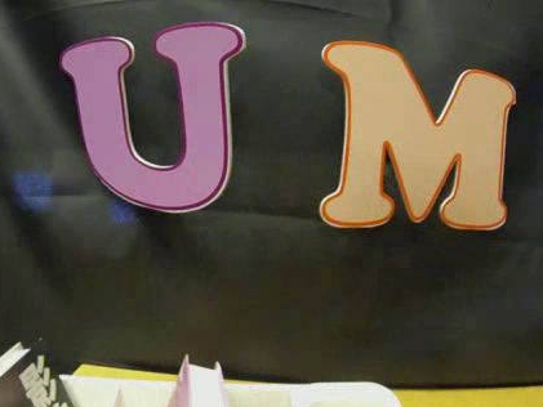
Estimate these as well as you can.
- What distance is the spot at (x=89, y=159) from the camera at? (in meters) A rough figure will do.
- It's roughly 0.58 m from the lens.
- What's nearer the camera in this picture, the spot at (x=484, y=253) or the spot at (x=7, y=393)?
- The spot at (x=7, y=393) is nearer the lens.
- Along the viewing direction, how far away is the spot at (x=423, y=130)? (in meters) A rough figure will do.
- 0.58 m or so.
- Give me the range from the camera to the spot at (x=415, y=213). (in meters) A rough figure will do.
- The spot at (x=415, y=213) sits about 0.60 m away.
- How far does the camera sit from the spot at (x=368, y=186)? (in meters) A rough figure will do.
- It's roughly 0.59 m from the lens.
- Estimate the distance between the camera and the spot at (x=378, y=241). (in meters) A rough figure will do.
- Depth: 0.62 m.
